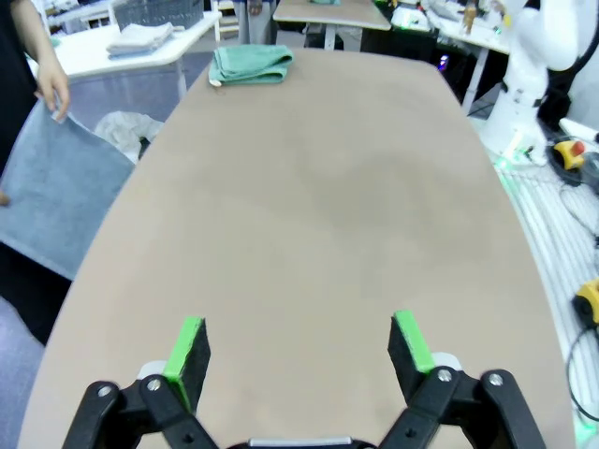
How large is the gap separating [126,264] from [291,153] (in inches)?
11.42

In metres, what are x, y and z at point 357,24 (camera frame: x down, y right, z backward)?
(-1.029, 0.302, -1.462)

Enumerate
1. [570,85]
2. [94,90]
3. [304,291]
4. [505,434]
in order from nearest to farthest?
[505,434] → [304,291] → [570,85] → [94,90]

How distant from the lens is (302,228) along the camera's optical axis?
0.417 metres

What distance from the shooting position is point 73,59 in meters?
0.892

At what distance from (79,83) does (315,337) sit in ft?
12.094

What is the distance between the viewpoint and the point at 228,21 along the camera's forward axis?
129.91 inches

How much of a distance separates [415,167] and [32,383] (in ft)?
5.151

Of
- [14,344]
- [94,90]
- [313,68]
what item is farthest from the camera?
[94,90]

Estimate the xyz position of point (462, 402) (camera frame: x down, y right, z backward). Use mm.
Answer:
(52, 50, -86)

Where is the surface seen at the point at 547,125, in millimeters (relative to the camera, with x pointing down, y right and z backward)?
(-964, 2281, -2406)

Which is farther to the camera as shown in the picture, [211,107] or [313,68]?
[313,68]

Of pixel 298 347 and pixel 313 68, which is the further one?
pixel 313 68

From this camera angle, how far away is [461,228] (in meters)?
0.426

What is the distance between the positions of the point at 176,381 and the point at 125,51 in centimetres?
105.5

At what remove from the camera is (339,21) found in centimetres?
146.5

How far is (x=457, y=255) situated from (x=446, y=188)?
12.8cm

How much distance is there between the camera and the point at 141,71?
2810mm

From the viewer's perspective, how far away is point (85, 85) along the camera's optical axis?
270.8 cm

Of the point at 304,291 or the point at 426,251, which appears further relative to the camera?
the point at 426,251

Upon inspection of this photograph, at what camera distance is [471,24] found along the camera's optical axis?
144.9cm

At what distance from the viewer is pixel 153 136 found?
1.321m

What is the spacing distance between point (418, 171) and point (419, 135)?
0.112m
